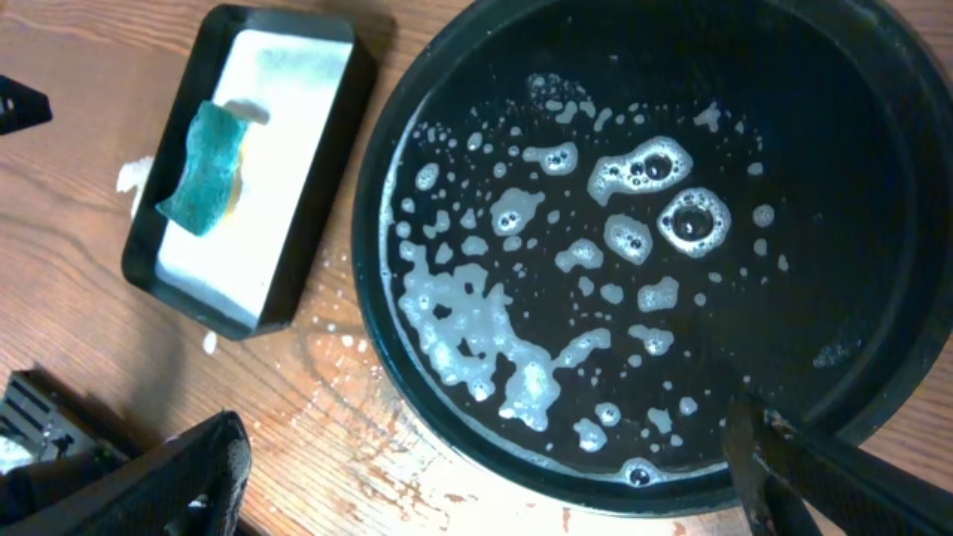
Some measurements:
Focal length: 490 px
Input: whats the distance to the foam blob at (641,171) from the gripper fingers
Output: 10.2in
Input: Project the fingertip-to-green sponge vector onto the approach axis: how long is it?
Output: 13.1in
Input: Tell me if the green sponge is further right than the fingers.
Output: no
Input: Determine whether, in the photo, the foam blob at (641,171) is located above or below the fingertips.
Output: above
